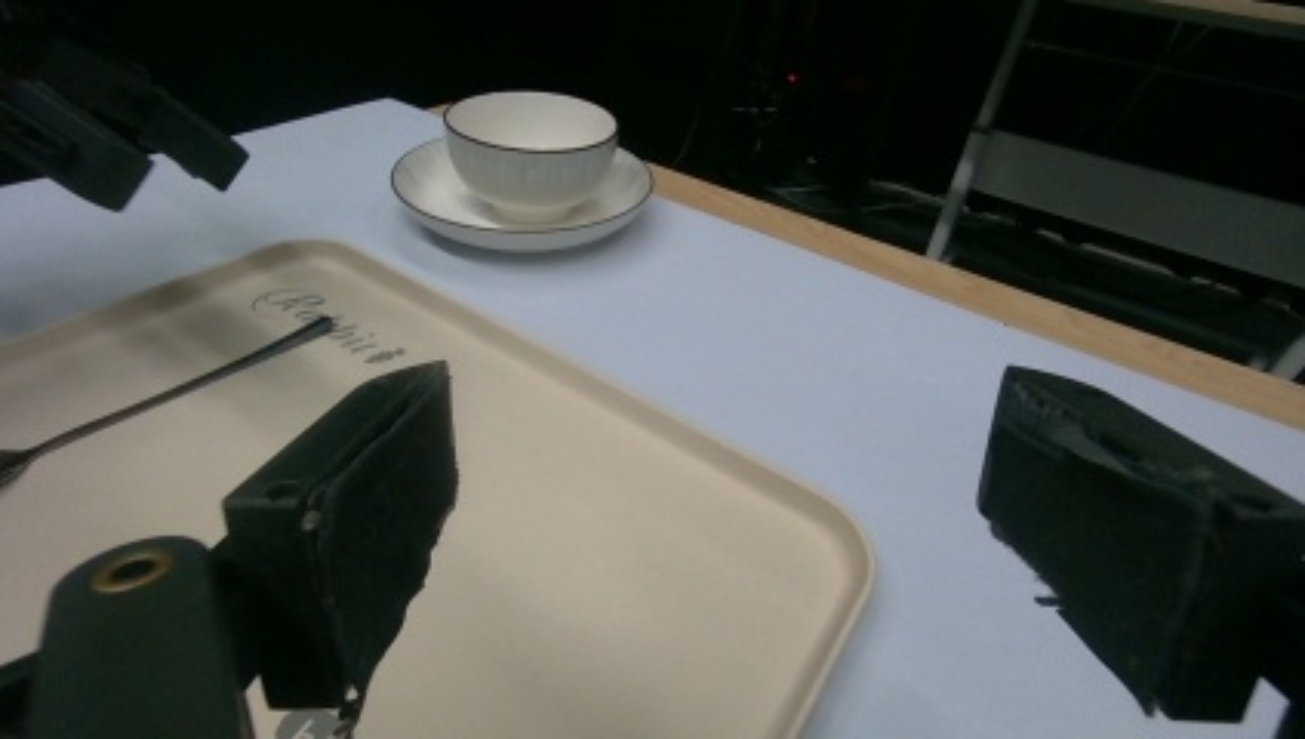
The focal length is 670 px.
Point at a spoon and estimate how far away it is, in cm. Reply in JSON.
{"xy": [96, 423], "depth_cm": 28.9}
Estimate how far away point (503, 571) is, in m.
0.249
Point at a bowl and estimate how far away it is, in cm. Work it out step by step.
Pixel: (527, 177)
Edges: (450, 157), (614, 157)
Span in pixels = 614 - 450 = 164 px
Physical span: about 10.3 cm
Depth = focal length * physical span / span in pixels = 670 * 10.3 / 164 = 42.1 cm
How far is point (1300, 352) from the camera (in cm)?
134.9
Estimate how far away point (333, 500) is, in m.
0.064
